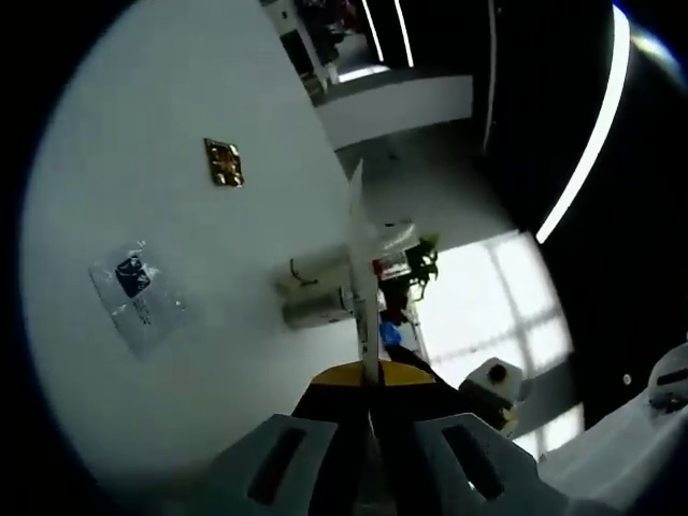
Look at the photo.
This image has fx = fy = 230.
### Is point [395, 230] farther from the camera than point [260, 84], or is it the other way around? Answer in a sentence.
Of the pair point [395, 230] and point [260, 84], the one farther out is point [260, 84].

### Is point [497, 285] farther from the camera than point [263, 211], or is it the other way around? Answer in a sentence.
Of the pair point [497, 285] and point [263, 211], the one farther out is point [497, 285].

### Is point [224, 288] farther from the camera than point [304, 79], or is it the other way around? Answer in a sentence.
Of the pair point [224, 288] and point [304, 79], the one farther out is point [304, 79].

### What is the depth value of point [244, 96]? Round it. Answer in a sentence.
Point [244, 96] appears at a camera distance of 27 cm.

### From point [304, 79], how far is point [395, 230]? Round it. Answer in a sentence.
The distance of point [304, 79] from point [395, 230] is about 295 cm.

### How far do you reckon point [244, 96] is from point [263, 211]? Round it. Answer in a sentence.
Point [244, 96] and point [263, 211] are 23 cm apart.

